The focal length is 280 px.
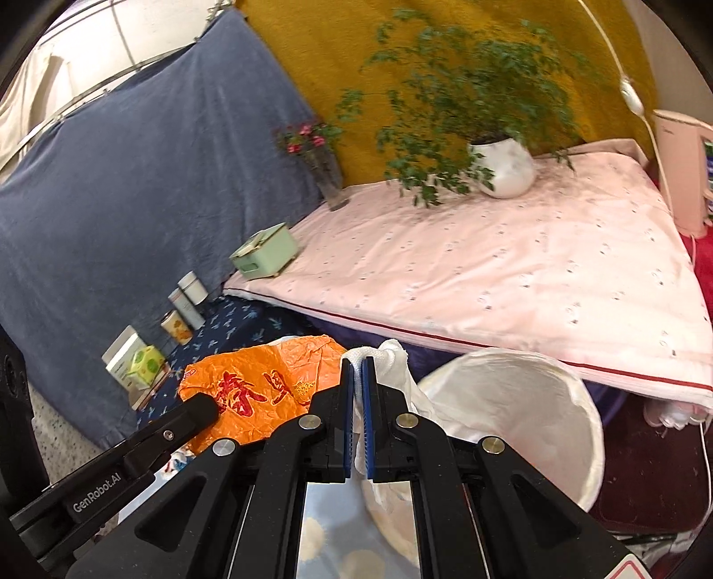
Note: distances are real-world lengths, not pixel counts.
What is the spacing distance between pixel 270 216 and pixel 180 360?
72.7 cm

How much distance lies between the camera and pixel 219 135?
0.909 meters

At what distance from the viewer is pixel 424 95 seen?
0.437 m

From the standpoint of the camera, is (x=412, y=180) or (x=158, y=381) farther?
(x=158, y=381)

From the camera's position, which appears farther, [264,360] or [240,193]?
[240,193]

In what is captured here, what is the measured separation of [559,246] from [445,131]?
0.380 metres

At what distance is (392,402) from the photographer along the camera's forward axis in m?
0.096

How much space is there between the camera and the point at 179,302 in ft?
3.147

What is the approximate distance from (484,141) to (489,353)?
0.495m

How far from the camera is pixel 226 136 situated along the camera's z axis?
3.036ft

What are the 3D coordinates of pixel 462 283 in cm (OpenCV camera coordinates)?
(15.7, -2.4, 39.7)

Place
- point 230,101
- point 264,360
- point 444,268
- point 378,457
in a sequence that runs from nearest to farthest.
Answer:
point 378,457, point 264,360, point 444,268, point 230,101

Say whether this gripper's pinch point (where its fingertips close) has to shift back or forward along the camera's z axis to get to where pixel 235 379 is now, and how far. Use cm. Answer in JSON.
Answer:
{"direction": "forward", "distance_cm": 2.1}

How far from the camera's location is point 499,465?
58 mm

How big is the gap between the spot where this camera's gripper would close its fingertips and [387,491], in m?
0.209

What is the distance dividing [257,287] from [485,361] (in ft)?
2.246

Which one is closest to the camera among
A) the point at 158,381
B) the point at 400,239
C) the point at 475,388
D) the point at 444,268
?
the point at 475,388

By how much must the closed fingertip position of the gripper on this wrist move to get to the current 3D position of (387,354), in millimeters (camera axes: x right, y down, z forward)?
(13, -9, 7)

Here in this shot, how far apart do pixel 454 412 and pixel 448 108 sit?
2.001ft

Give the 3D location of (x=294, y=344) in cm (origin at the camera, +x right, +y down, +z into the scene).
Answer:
(-4.7, 3.3, 20.0)

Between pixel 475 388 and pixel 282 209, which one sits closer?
pixel 475 388

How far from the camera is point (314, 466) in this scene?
6.8 centimetres

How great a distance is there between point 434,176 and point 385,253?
22.0 cm

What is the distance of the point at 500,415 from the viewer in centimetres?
34.9

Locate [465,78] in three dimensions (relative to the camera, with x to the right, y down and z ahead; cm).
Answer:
(21.1, -43.7, 38.4)

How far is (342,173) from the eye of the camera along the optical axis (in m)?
1.186

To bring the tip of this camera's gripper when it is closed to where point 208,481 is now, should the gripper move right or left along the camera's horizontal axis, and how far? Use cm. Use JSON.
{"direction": "left", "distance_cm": 4.0}
